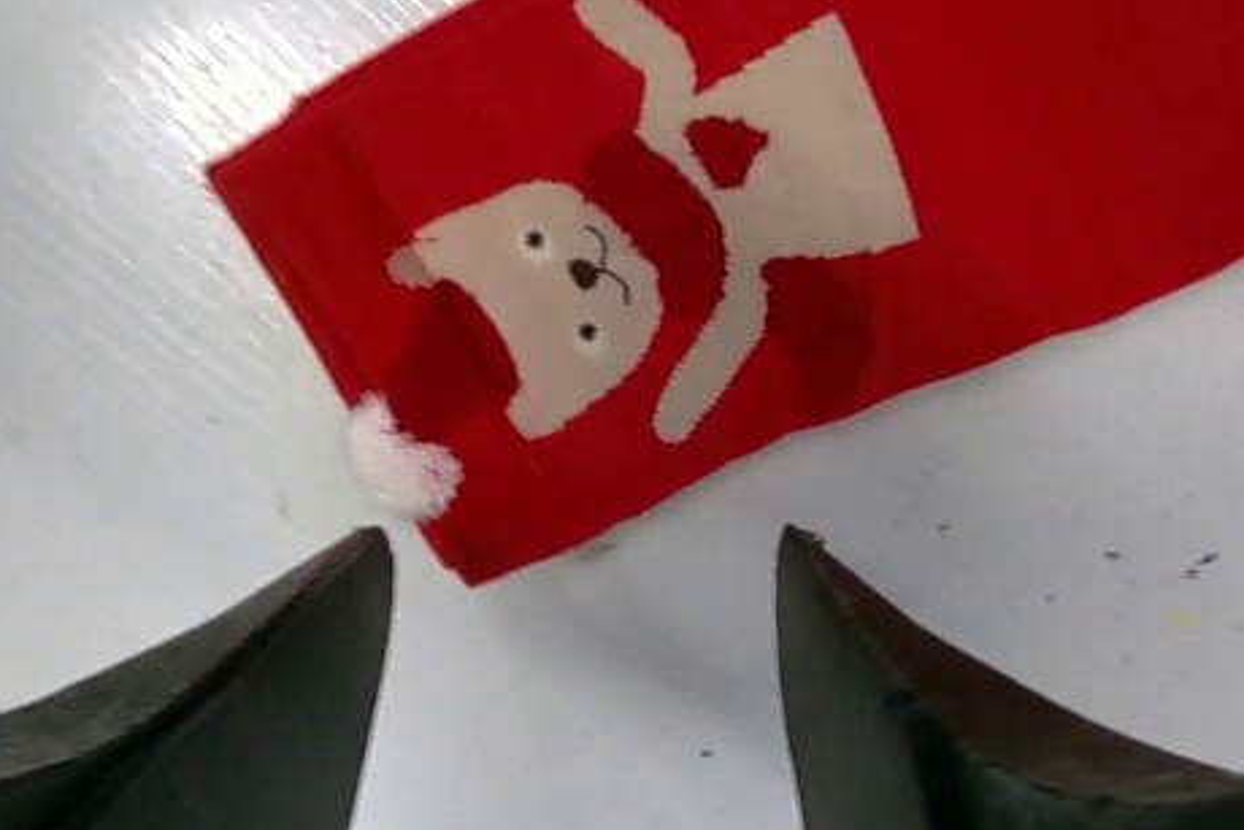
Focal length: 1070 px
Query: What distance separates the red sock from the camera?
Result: Around 16.0 centimetres.
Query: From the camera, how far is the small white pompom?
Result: It's roughly 17.5 centimetres from the lens.
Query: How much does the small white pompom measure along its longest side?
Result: 2.2 centimetres end to end.
